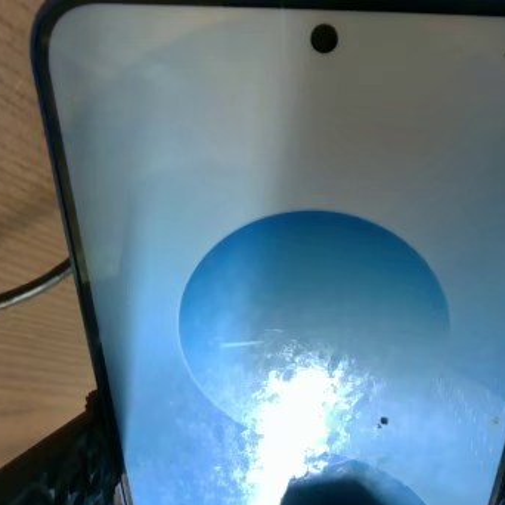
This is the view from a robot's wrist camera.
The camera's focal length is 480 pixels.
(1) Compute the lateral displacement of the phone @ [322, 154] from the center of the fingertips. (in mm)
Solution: Maybe 2 mm to the right.
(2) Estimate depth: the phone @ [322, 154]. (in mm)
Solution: Somewhere near 68 mm.
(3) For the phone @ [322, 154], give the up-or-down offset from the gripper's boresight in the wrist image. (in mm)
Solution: Just 56 mm up.
